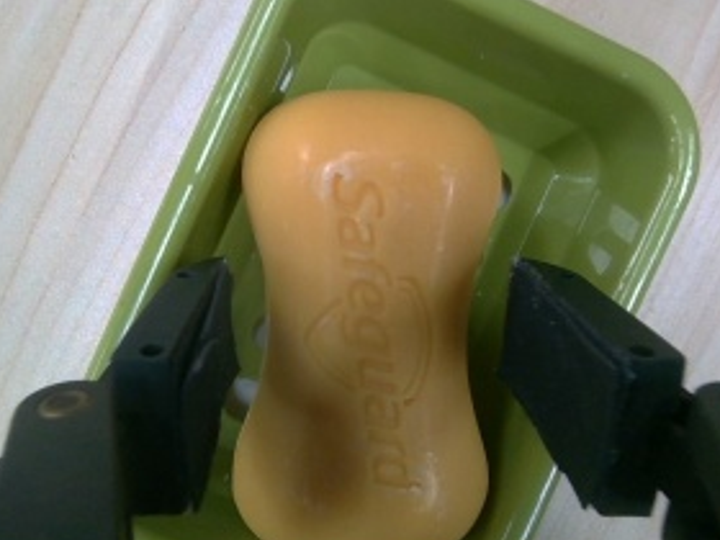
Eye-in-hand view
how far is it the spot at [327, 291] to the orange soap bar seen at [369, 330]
0.009 meters
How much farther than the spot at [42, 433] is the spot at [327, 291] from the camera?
0.026 meters
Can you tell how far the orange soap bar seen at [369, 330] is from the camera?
0.085 meters
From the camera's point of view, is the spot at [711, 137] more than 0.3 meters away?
No
